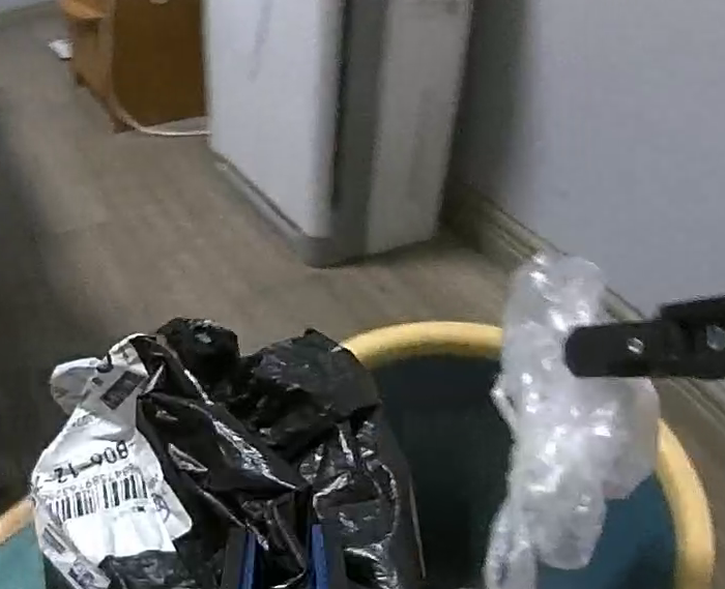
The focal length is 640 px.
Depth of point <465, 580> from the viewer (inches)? Approx. 21 inches
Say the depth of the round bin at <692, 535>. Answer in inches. Approx. 12 inches
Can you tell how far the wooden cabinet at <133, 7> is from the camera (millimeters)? Approx. 1136 millimeters
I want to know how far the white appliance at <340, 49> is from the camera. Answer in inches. Approx. 29 inches
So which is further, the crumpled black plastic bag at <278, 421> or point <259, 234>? Point <259, 234>
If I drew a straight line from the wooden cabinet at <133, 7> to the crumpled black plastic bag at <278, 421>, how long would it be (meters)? Approx. 1.24 meters
